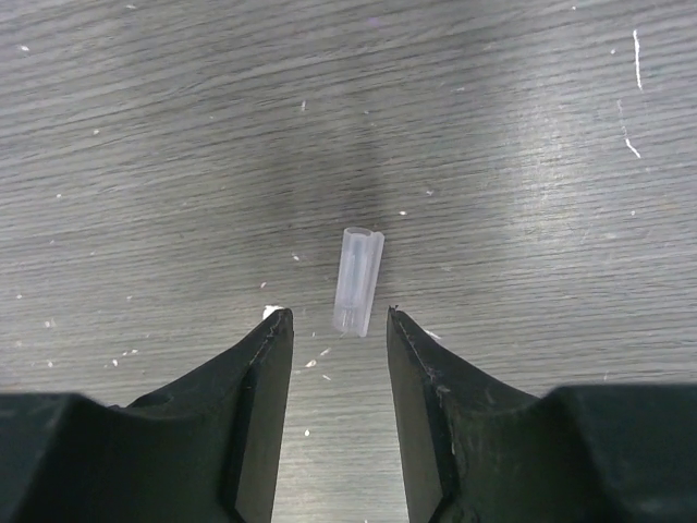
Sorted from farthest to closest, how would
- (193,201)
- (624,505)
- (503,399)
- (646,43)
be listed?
(193,201) → (646,43) → (503,399) → (624,505)

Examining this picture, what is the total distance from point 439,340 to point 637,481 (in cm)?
14.4

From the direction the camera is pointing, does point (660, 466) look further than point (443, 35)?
No

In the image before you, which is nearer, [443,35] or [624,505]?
[624,505]

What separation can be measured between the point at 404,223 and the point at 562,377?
0.298ft

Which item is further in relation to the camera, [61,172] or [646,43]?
[61,172]

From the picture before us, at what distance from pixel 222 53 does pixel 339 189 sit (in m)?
0.060

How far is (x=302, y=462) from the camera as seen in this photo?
205 mm

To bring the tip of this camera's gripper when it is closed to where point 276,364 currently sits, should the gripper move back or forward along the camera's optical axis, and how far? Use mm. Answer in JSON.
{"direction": "back", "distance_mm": 37}

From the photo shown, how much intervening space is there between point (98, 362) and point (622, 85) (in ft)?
0.773

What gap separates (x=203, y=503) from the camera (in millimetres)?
64

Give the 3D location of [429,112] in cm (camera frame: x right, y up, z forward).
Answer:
(2.9, 5.1, 14.3)

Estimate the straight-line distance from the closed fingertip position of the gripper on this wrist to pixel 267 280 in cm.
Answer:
3.8

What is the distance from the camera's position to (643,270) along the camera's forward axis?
0.152 meters

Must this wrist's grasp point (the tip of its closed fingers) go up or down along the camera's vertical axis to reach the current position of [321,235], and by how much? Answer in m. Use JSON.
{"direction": "up", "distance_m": 0.029}

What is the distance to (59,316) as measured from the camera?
192 millimetres

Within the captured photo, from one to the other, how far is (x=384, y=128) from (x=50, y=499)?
5.34 inches

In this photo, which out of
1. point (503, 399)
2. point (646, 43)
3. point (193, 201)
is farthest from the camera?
point (193, 201)

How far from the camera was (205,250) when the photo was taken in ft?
0.561

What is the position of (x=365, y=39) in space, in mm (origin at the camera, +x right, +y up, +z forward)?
(7, 73, 137)

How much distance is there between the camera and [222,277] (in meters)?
0.174

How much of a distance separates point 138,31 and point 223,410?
0.454 ft

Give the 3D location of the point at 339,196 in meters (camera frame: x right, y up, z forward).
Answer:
(-0.001, 0.026, 0.157)

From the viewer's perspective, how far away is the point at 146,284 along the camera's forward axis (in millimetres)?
180

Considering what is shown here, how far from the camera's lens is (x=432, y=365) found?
0.305ft

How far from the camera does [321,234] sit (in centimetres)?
16.3

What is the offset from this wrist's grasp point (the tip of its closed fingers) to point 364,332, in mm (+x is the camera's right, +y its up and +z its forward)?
(11, -9, 26)
